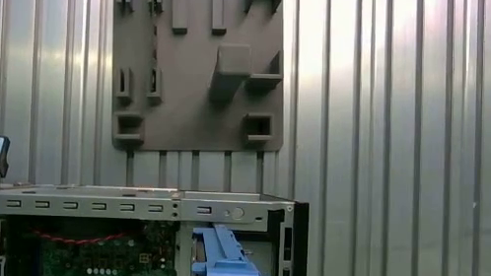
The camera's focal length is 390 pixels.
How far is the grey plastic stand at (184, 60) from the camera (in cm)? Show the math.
Real size ≈ 19.9 cm
Edges: (113, 60), (281, 60)
Size in the image = 281 - 113 = 168 px
Distance from the camera = focal length × real size / size in the image = 390 × 19.9 / 168 = 46.2 cm
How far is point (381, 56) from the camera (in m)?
0.49
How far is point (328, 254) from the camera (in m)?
0.48
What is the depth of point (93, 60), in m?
0.47
